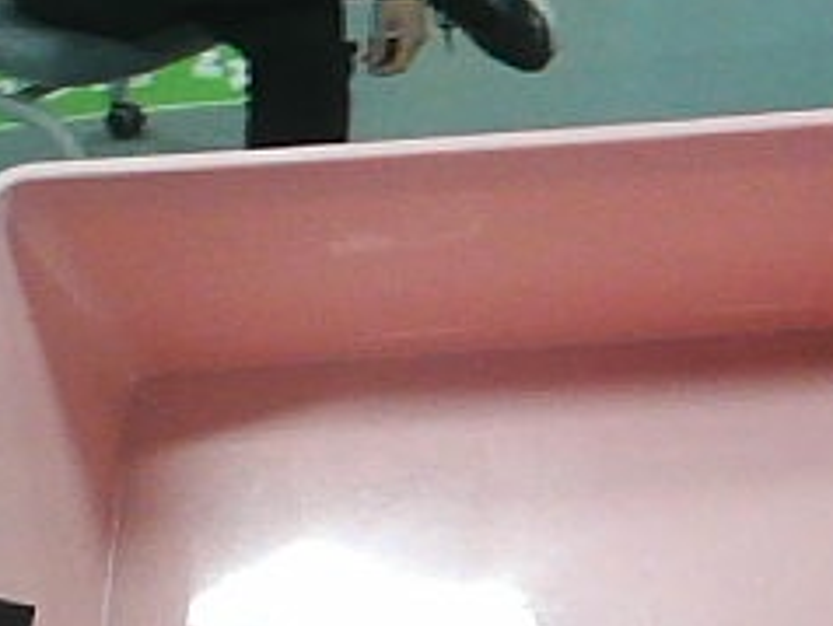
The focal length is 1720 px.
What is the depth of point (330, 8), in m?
1.992
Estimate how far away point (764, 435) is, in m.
0.460
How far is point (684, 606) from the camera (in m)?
0.436
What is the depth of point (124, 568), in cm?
44.9
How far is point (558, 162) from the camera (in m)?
0.406
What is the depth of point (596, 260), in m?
0.444
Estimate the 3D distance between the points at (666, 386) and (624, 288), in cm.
3.6
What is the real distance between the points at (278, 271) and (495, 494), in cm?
8.3
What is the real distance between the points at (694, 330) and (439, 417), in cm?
7.4
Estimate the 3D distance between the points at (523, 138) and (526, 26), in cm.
174.1
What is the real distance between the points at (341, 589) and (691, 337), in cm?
11.4
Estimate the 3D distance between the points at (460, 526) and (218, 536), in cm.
6.4
